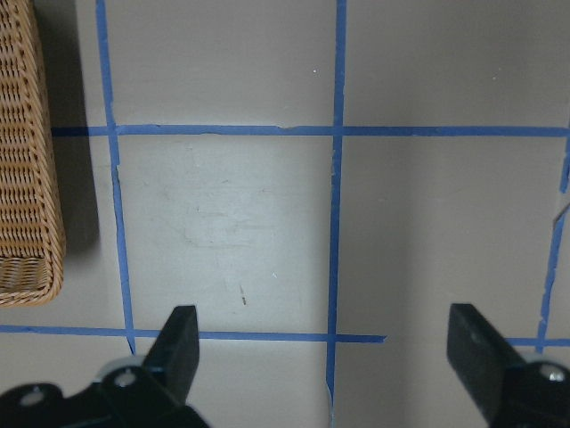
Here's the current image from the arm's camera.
Estimate the distance from the camera to the surface at (x=308, y=94). Reply in plain English.
Along the camera's viewing axis, the surface at (x=308, y=94) is 428 mm out.
Guess how far the surface at (x=164, y=376) is from the lens. Reply in plain English.
The surface at (x=164, y=376) lies at roughly 109 mm from the camera.
Is the surface at (x=441, y=38) in excess of 170 mm from the lens?
Yes.
Please report the distance between the lens and the surface at (x=509, y=21). Reply in plain English.
From where the picture was taken, the surface at (x=509, y=21) is about 405 mm away.
Kindly provide the distance between the surface at (x=164, y=376) and the surface at (x=509, y=21). Reply in plain English.
distance from the surface at (x=164, y=376) to the surface at (x=509, y=21) is roughly 447 mm
